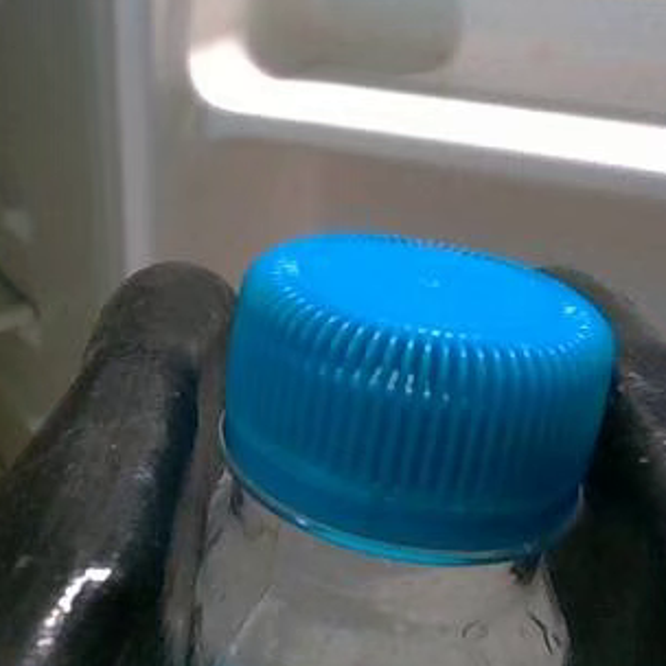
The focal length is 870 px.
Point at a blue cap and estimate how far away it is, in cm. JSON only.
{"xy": [419, 384], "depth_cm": 6.0}
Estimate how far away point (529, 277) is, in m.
0.077
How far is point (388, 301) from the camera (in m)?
0.066
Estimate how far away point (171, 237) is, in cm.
24.2
